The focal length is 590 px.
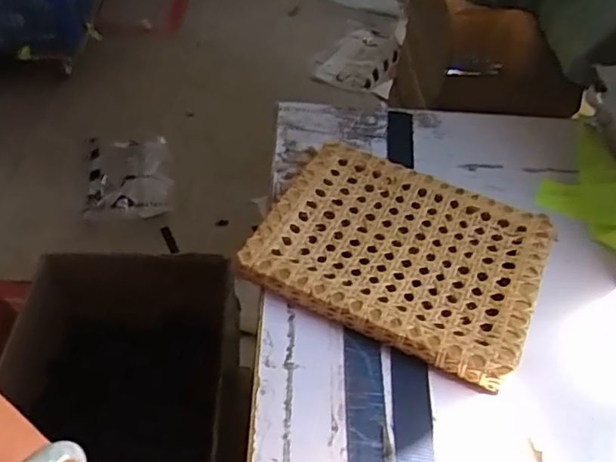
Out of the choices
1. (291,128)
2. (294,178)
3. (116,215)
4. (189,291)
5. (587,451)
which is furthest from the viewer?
(116,215)

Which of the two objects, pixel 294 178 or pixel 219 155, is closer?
pixel 294 178

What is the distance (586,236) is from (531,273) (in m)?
0.159

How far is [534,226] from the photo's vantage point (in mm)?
722

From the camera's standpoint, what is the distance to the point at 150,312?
110.7 centimetres

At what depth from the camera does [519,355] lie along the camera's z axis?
1.946 ft

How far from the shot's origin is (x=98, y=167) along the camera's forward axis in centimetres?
182.2

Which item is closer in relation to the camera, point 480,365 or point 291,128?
point 480,365

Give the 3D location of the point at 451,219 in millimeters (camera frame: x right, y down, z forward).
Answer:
(180, -15, 738)

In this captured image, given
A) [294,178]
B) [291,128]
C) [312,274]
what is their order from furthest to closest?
[291,128]
[294,178]
[312,274]

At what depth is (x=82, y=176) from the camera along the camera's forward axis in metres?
1.916

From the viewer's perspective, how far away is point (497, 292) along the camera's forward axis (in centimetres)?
65.6

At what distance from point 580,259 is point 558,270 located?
4.5cm

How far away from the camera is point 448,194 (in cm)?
75.8

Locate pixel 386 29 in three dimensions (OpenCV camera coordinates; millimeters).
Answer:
(364, -931, 2721)

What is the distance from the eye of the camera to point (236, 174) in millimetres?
1790

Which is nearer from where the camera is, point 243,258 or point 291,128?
point 243,258

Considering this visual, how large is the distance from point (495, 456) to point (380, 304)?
0.595 ft

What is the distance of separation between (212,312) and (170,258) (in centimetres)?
12.7

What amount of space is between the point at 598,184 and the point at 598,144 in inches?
2.95

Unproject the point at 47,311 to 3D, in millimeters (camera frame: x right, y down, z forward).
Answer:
(-486, 150, 1103)

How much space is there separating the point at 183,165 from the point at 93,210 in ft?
0.970

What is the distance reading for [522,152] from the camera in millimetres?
864
